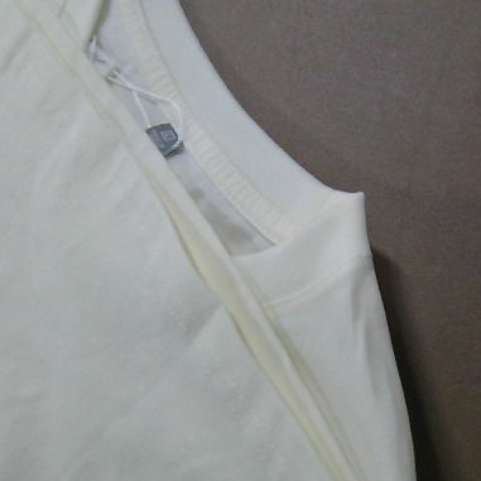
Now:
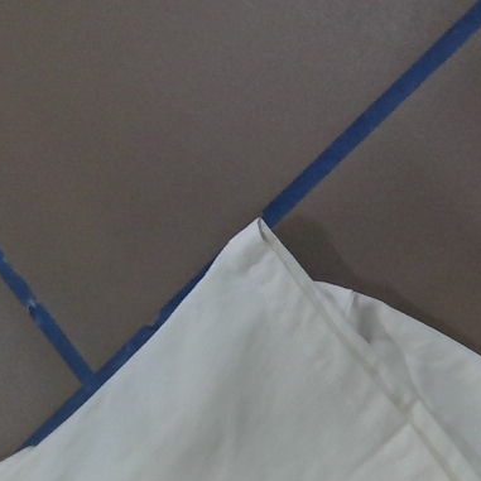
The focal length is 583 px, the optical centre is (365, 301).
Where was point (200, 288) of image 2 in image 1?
out of view
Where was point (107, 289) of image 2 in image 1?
out of view
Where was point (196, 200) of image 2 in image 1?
out of view
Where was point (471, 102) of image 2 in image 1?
out of view
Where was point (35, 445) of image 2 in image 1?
out of view
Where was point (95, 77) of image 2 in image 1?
out of view
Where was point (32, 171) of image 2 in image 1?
out of view
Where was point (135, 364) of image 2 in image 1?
out of view
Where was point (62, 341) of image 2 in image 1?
out of view
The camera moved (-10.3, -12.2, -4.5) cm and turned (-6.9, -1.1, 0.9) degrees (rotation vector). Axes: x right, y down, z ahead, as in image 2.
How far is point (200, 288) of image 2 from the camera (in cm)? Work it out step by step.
Same point in image 1: out of view, so can't triangulate
Estimated depth ~ 30.1 cm
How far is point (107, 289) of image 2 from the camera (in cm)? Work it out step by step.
Same point in image 1: out of view, so can't triangulate
Estimated depth ~ 31.6 cm
